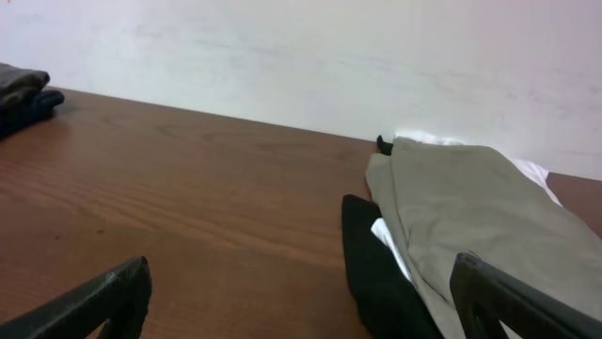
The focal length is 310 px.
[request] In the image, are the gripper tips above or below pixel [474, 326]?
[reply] In the image, the gripper tips are above pixel [474, 326].
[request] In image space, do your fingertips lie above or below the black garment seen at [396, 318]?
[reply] The fingertips appear above the black garment seen at [396, 318] in the camera image.
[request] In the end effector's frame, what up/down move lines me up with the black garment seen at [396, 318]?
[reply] In gripper coordinates, the vertical correction needed to align with the black garment seen at [396, 318] is 0.163 m down.
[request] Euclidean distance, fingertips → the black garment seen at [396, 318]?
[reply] Measured at the fingertips, my distance to the black garment seen at [396, 318] is 0.219 m.
